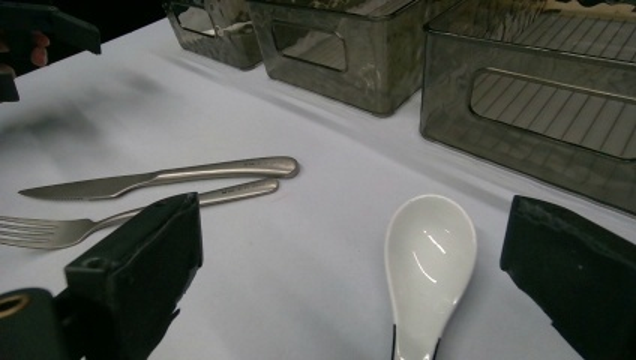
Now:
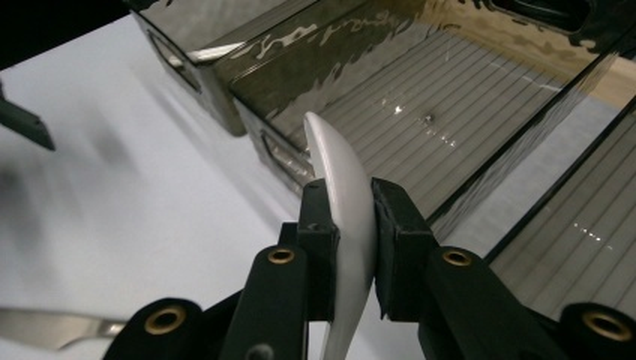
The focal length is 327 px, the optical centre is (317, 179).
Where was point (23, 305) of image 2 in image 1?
[80, 184]
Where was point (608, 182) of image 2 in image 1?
[535, 45]
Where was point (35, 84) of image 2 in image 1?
[69, 73]
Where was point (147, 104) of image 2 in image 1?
[169, 67]
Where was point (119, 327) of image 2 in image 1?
[166, 176]
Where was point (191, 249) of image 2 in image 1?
[220, 130]
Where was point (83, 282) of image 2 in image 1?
[129, 163]
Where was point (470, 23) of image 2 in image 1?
out of view
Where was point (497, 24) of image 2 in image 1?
out of view
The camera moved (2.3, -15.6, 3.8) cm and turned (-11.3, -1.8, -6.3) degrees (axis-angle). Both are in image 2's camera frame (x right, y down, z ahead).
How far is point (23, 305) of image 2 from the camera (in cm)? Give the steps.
Same point in image 1: (80, 184)
Lens distortion: small
Without the rotation = (80, 184) rotated by (11.3, 1.8, 6.3) degrees = (94, 94)
Shift in y = 94 − 305 = -211 px
Pixels from centre = 94 − 179 = -85 px
Depth = (focal length × move down − pixels from centre × move ahead) ÷ shift = (327 × (-15.6) − (-85) × 3.8) ÷ (-211) = (-5101.2 − (-323)) ÷ (-211) = -4778.2 ÷ (-211) = 22.6 cm
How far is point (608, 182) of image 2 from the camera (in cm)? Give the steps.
Same point in image 1: (535, 45)
Lens distortion: small
Without the rotation = (535, 45) rotated by (11.3, 1.8, 6.3) degrees = (593, -12)
Shift in y = -12 − 182 = -194 px
Pixels from centre = -12 − 179 = -191 px
Depth = (focal length × move down − pixels from centre × move ahead) ÷ shift = (327 × (-15.6) − (-191) × 3.8) ÷ (-194) = (-5101.2 − (-725.8)) ÷ (-194) = -4375.4 ÷ (-194) = 22.6 cm
